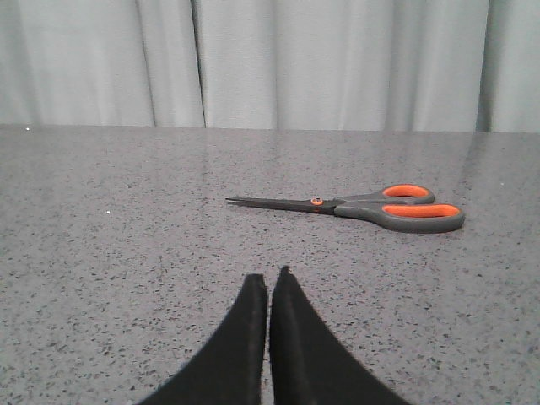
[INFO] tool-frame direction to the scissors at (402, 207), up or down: down
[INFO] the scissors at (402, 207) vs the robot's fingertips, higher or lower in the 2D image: higher
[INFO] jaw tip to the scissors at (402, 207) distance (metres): 0.258
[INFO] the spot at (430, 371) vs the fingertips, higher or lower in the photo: lower
